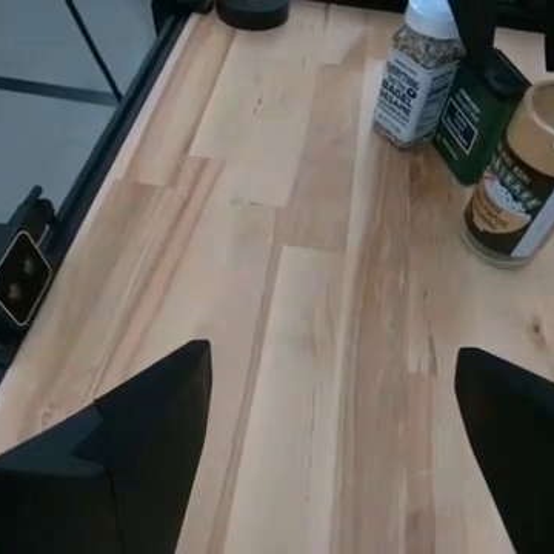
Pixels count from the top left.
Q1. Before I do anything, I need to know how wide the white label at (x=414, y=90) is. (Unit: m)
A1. Roughly 0.049 meters.

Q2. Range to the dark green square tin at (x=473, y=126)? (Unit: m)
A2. Roughly 0.362 meters.

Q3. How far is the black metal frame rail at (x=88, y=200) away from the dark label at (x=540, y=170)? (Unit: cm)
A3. Roughly 29.8 centimeters.

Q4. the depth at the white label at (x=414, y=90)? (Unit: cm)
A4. Roughly 36.8 centimeters.

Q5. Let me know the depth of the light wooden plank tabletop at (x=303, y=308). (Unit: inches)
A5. Roughly 12.6 inches.

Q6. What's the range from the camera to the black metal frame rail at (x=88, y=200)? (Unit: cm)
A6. Roughly 36.0 centimeters.

